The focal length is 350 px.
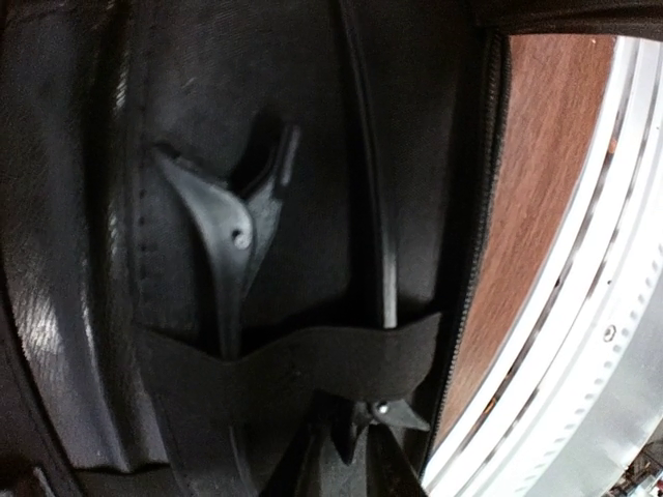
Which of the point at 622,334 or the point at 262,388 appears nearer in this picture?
the point at 262,388

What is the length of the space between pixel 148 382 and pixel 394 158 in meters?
0.079

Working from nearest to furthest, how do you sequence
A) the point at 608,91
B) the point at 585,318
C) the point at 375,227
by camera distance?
1. the point at 375,227
2. the point at 608,91
3. the point at 585,318

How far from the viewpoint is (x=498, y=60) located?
0.254ft

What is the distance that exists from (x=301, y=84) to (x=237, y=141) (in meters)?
0.018

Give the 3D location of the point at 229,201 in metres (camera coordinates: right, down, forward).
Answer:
(-0.018, -0.009, 0.054)

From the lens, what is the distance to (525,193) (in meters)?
0.101

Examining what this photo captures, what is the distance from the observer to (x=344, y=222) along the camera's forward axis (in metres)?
0.078

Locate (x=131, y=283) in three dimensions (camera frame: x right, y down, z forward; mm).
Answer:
(-44, 5, 65)

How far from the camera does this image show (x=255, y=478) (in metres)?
0.092

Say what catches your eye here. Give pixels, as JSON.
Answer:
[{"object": "elastic band", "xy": [289, 357]}]

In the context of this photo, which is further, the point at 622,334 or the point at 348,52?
the point at 622,334

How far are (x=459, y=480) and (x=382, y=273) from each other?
0.140 metres

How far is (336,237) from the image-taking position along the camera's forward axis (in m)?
0.079

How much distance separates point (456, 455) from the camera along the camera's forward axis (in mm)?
138

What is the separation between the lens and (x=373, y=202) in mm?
78

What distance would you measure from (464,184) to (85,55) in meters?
0.093

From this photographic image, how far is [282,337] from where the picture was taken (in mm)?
76
